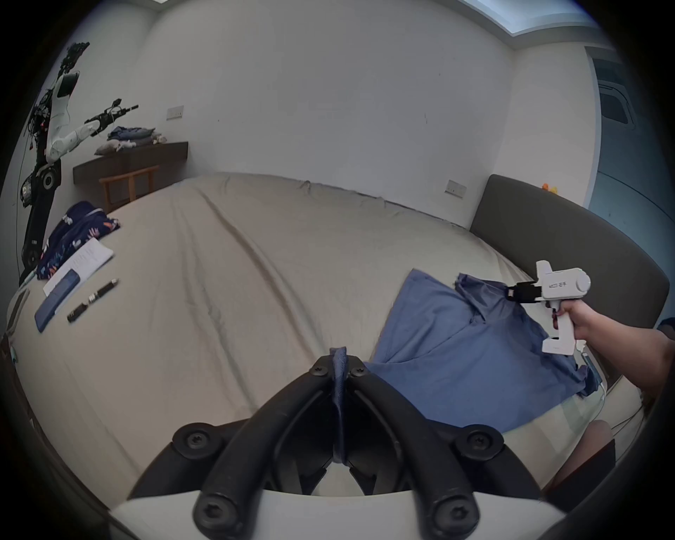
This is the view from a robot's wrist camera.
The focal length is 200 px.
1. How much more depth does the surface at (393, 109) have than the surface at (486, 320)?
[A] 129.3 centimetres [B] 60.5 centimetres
[B] 60.5 centimetres
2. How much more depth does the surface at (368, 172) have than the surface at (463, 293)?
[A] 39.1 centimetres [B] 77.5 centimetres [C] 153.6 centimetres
[B] 77.5 centimetres
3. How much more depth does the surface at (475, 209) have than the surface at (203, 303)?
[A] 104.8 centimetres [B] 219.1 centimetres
[A] 104.8 centimetres
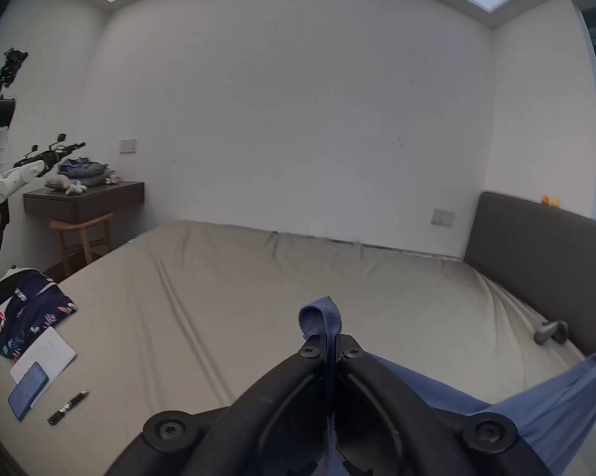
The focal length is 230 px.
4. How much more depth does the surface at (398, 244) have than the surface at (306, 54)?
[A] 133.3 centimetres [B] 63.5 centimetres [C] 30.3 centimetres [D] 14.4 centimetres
[C] 30.3 centimetres
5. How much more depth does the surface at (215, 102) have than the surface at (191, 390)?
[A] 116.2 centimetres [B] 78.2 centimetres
[B] 78.2 centimetres
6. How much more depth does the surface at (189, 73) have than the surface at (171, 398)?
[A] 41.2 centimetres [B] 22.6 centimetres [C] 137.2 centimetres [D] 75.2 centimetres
[D] 75.2 centimetres
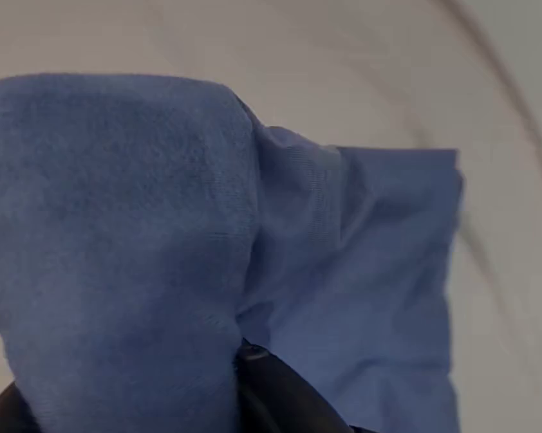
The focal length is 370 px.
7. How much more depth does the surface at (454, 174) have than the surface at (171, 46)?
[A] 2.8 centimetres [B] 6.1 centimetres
[A] 2.8 centimetres
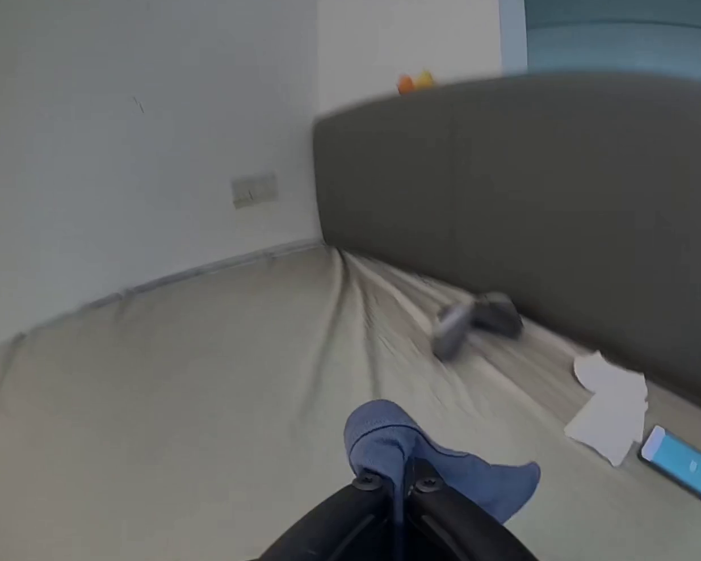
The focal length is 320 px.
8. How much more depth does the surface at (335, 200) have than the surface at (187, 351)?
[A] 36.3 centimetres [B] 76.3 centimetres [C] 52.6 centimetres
[C] 52.6 centimetres
